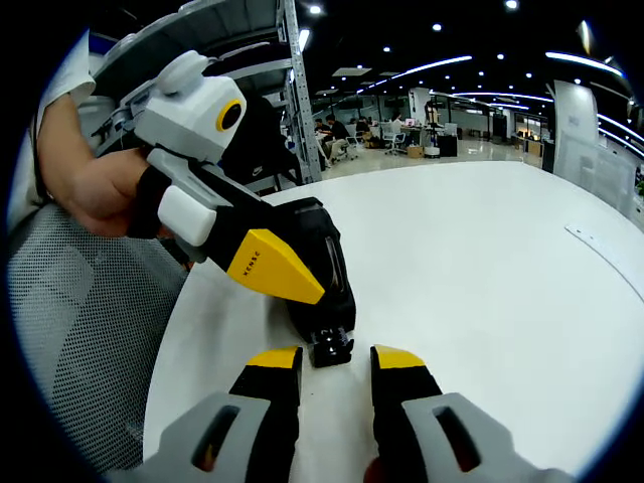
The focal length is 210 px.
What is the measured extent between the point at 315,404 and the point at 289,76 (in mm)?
1337

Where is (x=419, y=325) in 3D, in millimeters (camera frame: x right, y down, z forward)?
(66, 59, 141)

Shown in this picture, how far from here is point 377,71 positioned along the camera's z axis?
13.860 ft

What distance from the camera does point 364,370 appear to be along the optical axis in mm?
120

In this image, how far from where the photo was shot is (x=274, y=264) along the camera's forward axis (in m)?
0.096

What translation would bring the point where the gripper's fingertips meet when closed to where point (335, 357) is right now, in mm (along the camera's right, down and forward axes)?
(-1, 8, -4)

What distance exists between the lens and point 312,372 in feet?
0.408

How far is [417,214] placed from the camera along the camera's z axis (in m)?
0.291

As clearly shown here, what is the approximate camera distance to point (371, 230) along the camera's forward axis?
27.0cm

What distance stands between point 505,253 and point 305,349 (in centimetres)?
23.3

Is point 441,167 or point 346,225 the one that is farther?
point 441,167

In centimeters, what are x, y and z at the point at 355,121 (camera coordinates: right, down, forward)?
(68.7, -341.0, 505.0)

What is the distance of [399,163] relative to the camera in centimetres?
347.6

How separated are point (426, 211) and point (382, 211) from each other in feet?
0.220

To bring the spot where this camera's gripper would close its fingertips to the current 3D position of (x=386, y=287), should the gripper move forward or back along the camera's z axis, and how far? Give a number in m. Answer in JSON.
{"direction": "forward", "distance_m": 0.057}

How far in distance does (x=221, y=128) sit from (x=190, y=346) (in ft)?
0.608

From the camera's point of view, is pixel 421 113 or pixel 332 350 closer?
pixel 332 350

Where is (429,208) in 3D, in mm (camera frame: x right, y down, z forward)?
(153, -59, 303)

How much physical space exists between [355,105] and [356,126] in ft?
2.710

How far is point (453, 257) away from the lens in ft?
0.654

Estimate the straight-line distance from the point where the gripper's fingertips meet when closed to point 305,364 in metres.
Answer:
0.029

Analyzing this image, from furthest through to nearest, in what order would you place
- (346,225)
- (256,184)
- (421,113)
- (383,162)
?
(421,113) → (383,162) → (256,184) → (346,225)

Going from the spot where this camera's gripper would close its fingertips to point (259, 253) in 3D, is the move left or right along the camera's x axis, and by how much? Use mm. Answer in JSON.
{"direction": "left", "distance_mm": 37}

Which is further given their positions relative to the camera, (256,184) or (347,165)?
(347,165)

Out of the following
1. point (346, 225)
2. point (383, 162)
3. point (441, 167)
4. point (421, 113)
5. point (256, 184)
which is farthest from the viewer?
point (421, 113)

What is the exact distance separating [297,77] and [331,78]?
5542mm

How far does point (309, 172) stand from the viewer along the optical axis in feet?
3.129
